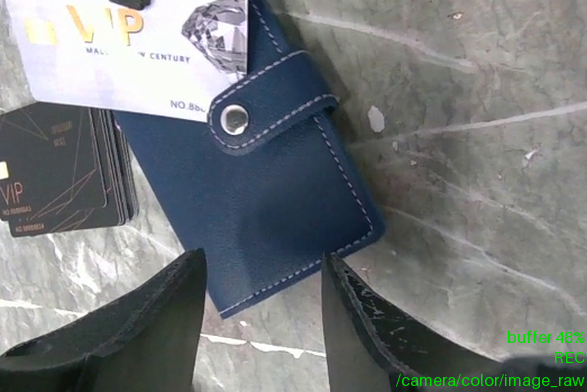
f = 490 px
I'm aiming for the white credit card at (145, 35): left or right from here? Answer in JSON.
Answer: {"answer": "left"}
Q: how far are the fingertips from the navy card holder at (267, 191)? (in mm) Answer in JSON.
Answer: {"answer_mm": 27}
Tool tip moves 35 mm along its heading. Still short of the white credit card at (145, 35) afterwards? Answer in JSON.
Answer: {"answer": true}
